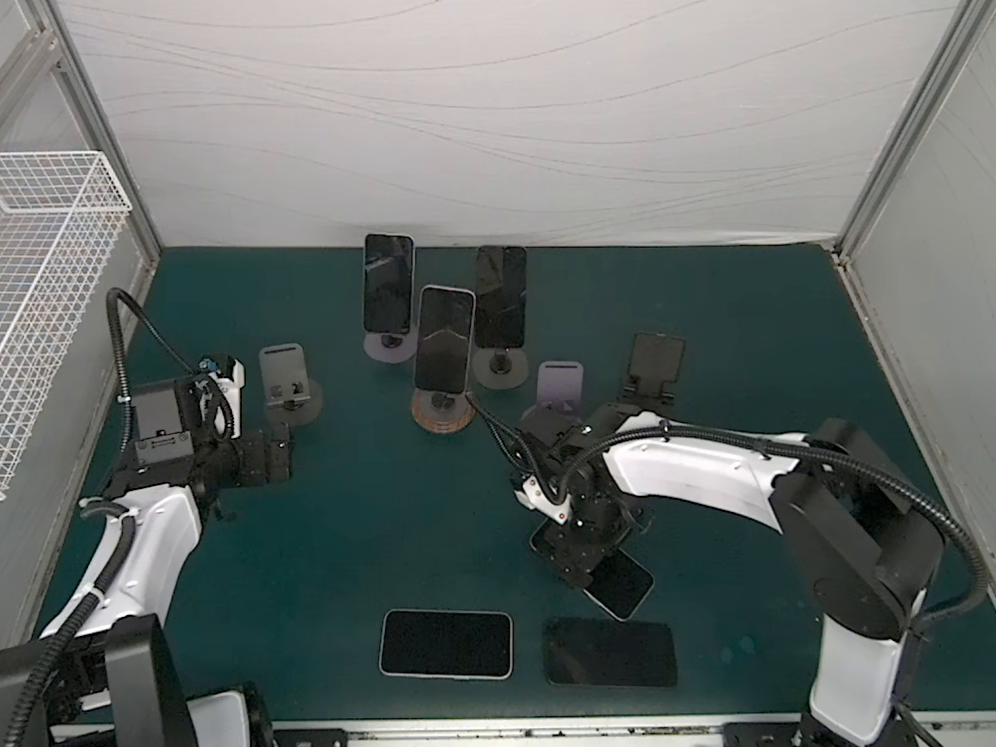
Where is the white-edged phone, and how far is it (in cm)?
(457, 644), 81.3 cm
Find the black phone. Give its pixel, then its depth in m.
(580, 649), 0.823 m
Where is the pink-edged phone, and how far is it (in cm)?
(447, 318), 94.4 cm
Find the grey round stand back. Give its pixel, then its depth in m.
(496, 369), 1.096 m
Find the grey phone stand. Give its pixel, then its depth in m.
(292, 398), 0.995 m
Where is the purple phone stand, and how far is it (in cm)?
(558, 381), 95.6 cm
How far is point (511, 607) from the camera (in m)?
0.860
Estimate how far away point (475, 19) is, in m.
0.953
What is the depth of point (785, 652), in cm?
82.9
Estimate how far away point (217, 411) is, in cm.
76.1
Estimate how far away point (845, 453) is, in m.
0.518
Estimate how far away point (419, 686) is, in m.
0.819
